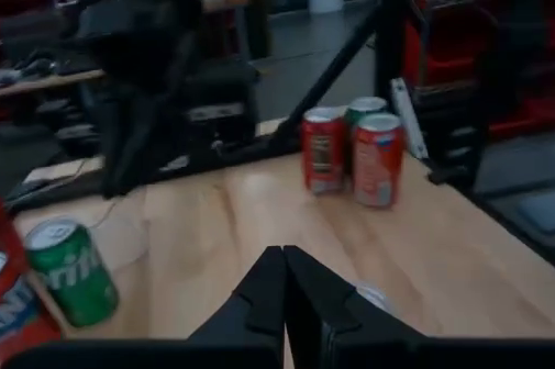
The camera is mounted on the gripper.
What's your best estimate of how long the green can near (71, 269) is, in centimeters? 12.7 cm
